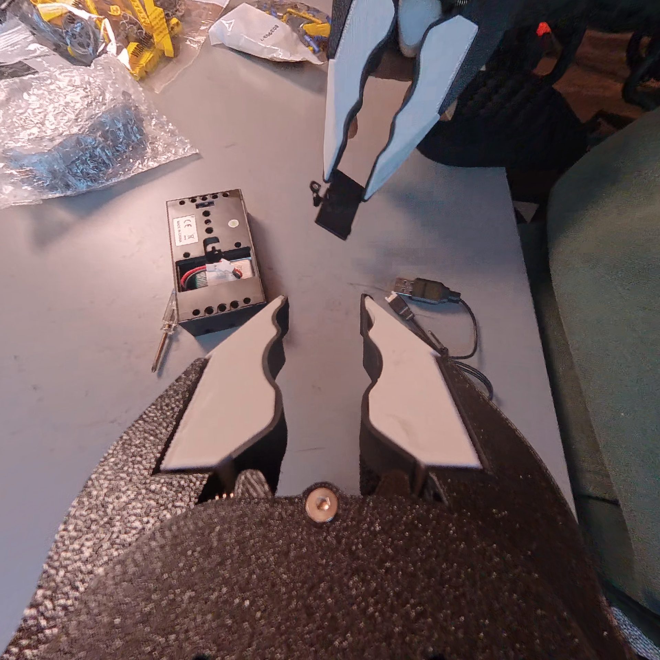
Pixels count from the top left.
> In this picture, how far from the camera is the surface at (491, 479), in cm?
6.1 centimeters.
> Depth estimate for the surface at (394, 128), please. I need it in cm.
17.3 centimeters.
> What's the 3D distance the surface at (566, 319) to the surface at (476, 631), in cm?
19.1 centimeters.
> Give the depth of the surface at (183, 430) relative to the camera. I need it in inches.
2.8 inches.
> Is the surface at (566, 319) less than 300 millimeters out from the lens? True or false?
True.
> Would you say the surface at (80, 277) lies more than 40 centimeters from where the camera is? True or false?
False.
